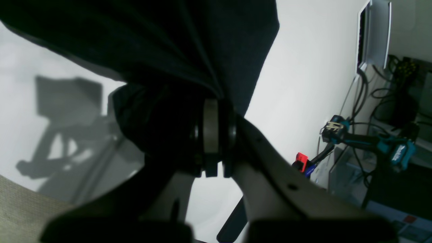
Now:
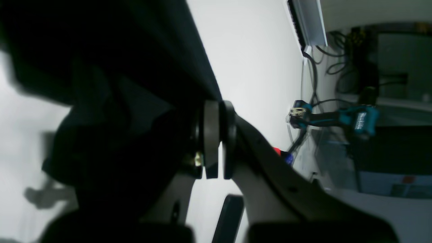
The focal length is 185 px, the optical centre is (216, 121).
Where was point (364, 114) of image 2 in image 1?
[404, 147]
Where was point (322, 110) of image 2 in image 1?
[353, 131]
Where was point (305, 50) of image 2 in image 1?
[360, 67]
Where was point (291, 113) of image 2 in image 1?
[326, 126]
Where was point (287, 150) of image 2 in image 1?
[311, 160]
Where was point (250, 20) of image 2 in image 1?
[328, 22]
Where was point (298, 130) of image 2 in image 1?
[326, 144]
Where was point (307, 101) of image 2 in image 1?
[345, 118]
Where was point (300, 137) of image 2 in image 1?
[326, 152]
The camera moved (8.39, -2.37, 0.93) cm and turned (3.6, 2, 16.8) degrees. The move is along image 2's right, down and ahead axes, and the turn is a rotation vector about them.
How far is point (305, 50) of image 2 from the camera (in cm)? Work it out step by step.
Same point in image 1: (360, 67)
Lens distortion: small
Corrected for the turn = (360, 67) rotated by (-3.6, -2, -16.8) degrees = (328, 44)
Parallax in x = 328 - 305 = 23 px
Pixels from centre = 328 - 216 = 112 px
Depth = (focal length * move right - pixels from centre * move ahead) / parallax = (185 * 8.39 - 112 * 0.93) / 23 = (1552.15 - 104.16) / 23 = 1447.99 / 23 = 63.0 cm
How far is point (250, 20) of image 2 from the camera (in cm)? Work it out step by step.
Same point in image 1: (328, 22)
Lens distortion: small
Corrected for the turn = (328, 22) rotated by (-3.6, -2, -16.8) degrees = (286, 12)
Parallax in x = 286 - 250 = 36 px
Pixels from centre = 286 - 216 = 70 px
Depth = (focal length * move right - pixels from centre * move ahead) / parallax = (185 * 8.39 - 70 * 0.93) / 36 = (1552.15 - 65.1) / 36 = 1487.05 / 36 = 41.3 cm
